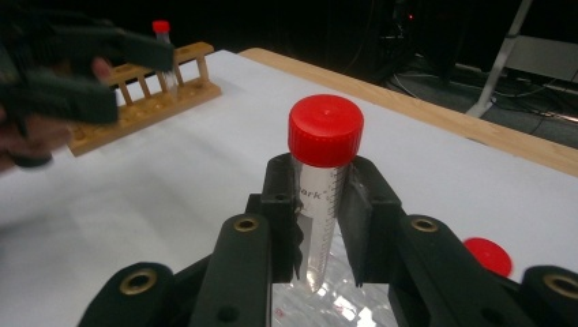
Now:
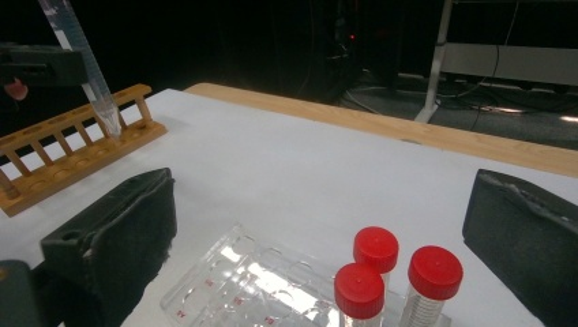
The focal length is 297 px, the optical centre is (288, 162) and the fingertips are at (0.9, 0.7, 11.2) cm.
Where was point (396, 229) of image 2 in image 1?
[459, 232]
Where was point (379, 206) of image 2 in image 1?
[442, 205]
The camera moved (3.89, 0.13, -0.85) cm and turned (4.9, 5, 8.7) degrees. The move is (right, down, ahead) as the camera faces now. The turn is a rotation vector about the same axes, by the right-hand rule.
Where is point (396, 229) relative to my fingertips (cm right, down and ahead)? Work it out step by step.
Same point in image 1: (459, 232)
Lens distortion: small
Without the rotation = (459, 232) rotated by (-4.9, -5, -8.7) degrees = (439, 231)
Disparity in x = 439 − 396 = 43 px
Pixels from centre = 439 − 288 = 151 px
Depth = (focal length × move right − pixels from centre × move ahead) / disparity = (297 × 3.89 − 151 × (-0.85)) / 43 = (1155.33 − (-128.35)) / 43 = 1283.68 / 43 = 29.9 cm
Right of the camera = (x − centre x) × depth / focal length = (396 − 288) × 29.9 / 297 = 10.9 cm
Down from the camera = (y − centre y) × depth / focal length = (229 − 162) × 29.9 / 297 = 6.7 cm
Offset = (right, down, depth) − fingertips = (10.9, 6.7, 29.9) − (0.9, 0.7, 11.2) = (10.0, 6.0, 18.7) cm
Between the fingers? no
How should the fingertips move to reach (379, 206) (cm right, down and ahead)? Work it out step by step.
Same point in image 1: (442, 205)
Lens distortion: small
Without the rotation = (442, 205) rotated by (-4.9, -5, -8.7) degrees = (419, 208)
Disparity in x = 419 − 379 = 40 px
Pixels from centre = 419 − 288 = 131 px
Depth = (focal length × move right − pixels from centre × move ahead) / disparity = (297 × 3.89 − 131 × (-0.85)) / 40 = (1155.33 − (-111.35)) / 40 = 1266.68 / 40 = 31.7 cm
Right of the camera = (x − centre x) × depth / focal length = (379 − 288) × 31.7 / 297 = 9.7 cm
Down from the camera = (y − centre y) × depth / focal length = (206 − 162) × 31.7 / 297 = 4.7 cm
Offset = (right, down, depth) − fingertips = (9.7, 4.7, 31.7) − (0.9, 0.7, 11.2) = (8.8, 4.0, 20.5) cm
Between the fingers? no
